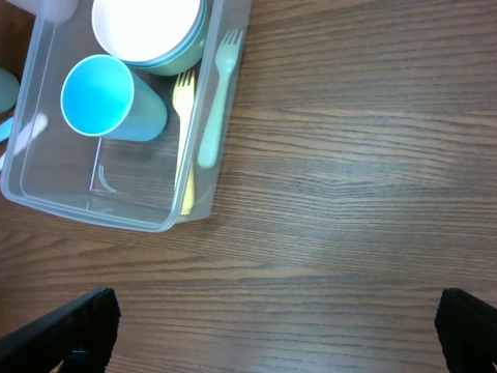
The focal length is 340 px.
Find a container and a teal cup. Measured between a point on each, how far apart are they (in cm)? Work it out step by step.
Container: pixel (101, 181), depth ≈ 39.9 cm
Teal cup: pixel (113, 109), depth ≈ 35.3 cm
Offset in the image plane ≈ 8.4 cm
Depth offset = 39.9 - 35.3 = 4.6 cm
Straight-line distance = sqrt(offset in the image plane^2 + depth offset^2) = sqrt(8.4^2 + 4.6^2) = 9.6 cm
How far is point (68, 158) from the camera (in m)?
0.356
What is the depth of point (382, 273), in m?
0.320
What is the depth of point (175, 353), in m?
0.358
